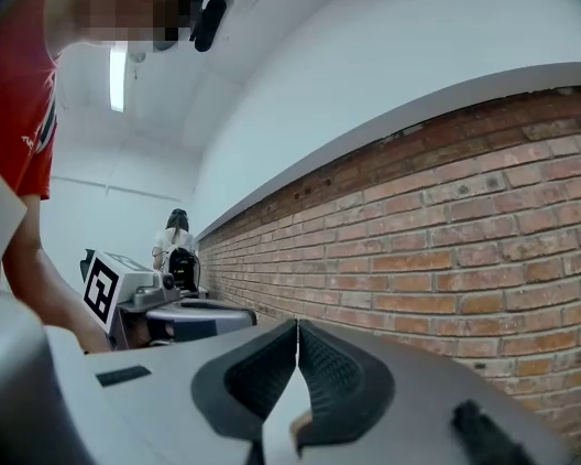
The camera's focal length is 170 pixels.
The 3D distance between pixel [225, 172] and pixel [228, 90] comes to 135.4 cm.
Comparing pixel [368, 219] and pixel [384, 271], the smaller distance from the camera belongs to pixel [384, 271].
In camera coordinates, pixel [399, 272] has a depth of 42.7 cm.
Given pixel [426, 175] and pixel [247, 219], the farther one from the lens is pixel [247, 219].
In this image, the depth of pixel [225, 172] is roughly 141.6 cm.
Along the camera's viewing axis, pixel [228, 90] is 174.0 cm out.
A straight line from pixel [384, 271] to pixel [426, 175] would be 32.2 cm long.
